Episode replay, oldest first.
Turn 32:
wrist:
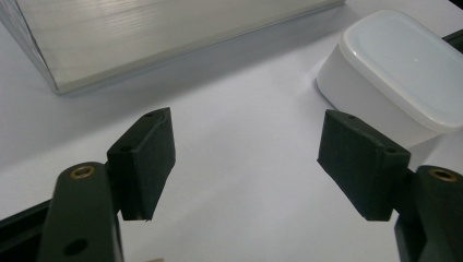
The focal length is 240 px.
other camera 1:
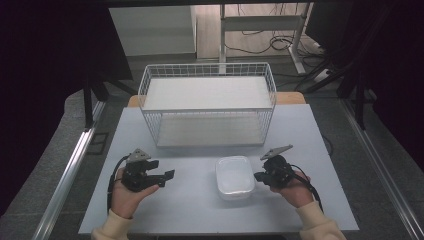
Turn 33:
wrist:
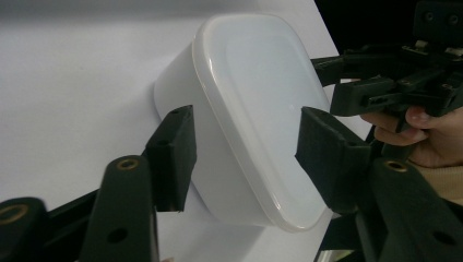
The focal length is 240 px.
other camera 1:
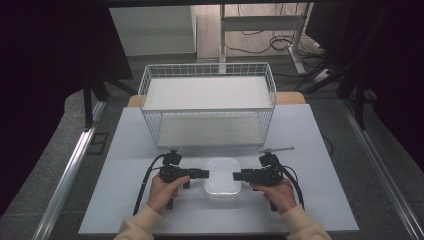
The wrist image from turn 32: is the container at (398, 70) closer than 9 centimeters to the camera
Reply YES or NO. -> NO
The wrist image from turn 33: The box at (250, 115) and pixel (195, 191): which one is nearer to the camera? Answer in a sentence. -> Of the box at (250, 115) and pixel (195, 191), the one in front from the camera's view is the box at (250, 115).
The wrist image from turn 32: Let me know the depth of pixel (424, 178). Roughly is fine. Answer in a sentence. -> Pixel (424, 178) appears at a camera distance of 7 centimeters.
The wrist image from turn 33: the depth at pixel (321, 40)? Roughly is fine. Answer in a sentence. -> By my estimate, pixel (321, 40) is 42 centimeters from the camera.
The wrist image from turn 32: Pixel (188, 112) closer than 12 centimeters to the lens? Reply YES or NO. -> NO
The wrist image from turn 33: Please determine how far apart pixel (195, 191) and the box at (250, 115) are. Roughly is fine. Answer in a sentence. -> The Euclidean distance from pixel (195, 191) to the box at (250, 115) measures 7 centimeters.
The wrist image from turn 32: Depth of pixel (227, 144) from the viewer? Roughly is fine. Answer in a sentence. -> Measured from the camera, pixel (227, 144) is 21 centimeters away.
